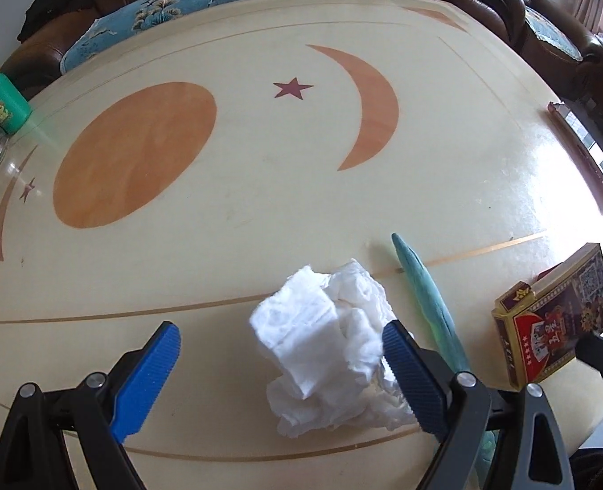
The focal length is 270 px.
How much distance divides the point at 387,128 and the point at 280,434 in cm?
23.6

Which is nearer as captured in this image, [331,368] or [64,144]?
[331,368]

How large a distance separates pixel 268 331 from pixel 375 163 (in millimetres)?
148

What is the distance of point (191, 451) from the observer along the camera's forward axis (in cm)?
12.4

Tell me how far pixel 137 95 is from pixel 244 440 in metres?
0.364

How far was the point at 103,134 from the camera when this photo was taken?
0.232 meters

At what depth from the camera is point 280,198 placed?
186 millimetres

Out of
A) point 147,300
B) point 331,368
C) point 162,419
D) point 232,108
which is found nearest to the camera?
point 331,368

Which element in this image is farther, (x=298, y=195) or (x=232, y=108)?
(x=232, y=108)

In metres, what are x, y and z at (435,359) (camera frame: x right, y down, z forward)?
(0.047, 0.039, 0.081)

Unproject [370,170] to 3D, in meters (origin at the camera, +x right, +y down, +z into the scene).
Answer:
(0.051, -0.054, 0.191)

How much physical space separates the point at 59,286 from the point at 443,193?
0.325 m

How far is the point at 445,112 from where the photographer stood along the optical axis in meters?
0.216

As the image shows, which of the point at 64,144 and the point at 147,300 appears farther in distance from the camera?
the point at 64,144

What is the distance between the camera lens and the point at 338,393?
0.103 m

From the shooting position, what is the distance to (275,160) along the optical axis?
0.650 feet

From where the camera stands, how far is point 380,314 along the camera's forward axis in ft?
0.386

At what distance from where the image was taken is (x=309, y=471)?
11.9cm

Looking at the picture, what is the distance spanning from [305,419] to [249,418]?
4.8 centimetres

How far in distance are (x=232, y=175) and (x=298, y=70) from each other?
14.9cm

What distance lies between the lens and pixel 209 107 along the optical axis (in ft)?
0.750

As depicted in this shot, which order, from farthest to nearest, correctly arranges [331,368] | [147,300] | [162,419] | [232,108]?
[232,108], [147,300], [162,419], [331,368]

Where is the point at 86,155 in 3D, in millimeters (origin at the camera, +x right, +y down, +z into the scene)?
(-237, -102, 223)
